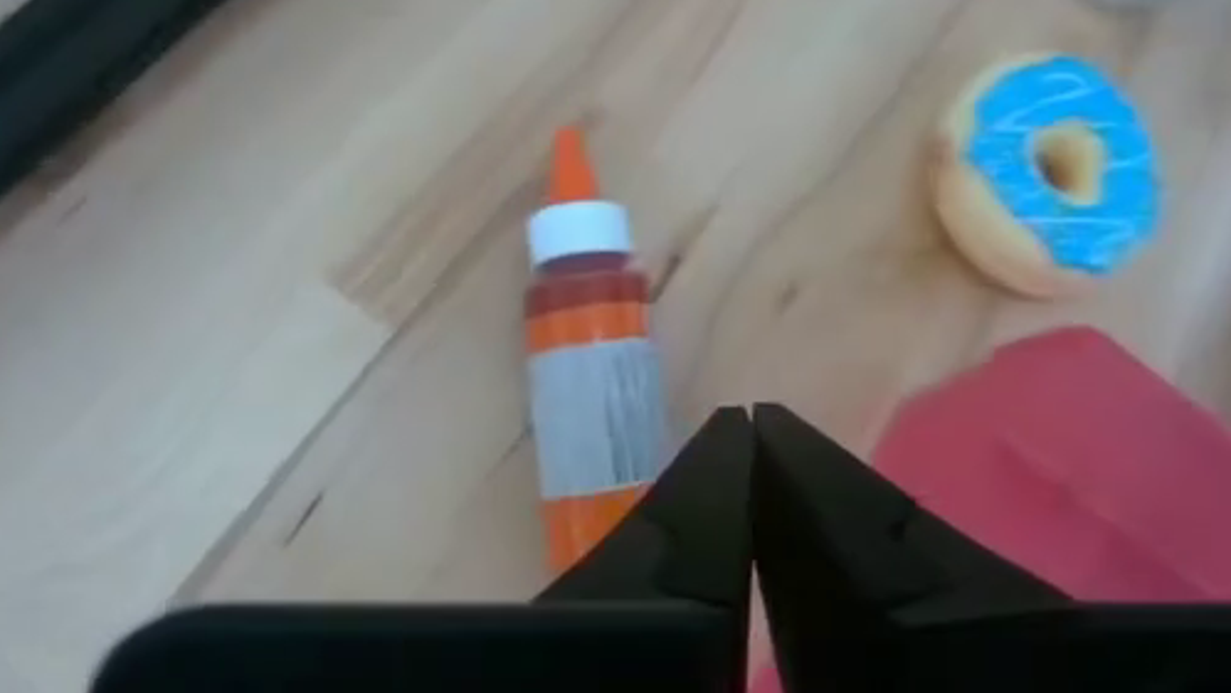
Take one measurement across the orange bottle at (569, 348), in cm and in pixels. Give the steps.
Physical size ≈ 3.2 cm
Opposite edges: (526, 354), (649, 339)
Size in the image = √((649 - 526)² + (354 - 339)²) = 124 px
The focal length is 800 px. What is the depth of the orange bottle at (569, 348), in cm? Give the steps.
Distance from the camera = focal length · physical size / size in the image = 800 · 3.2 / 124 = 20.6 cm
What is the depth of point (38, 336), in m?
0.192
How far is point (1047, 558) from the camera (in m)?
0.258
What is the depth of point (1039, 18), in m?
0.305
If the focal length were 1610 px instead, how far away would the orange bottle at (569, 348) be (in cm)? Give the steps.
Distance from the camera = focal length · physical size / size in the image = 1610 · 3.2 / 124 = 41.5 cm
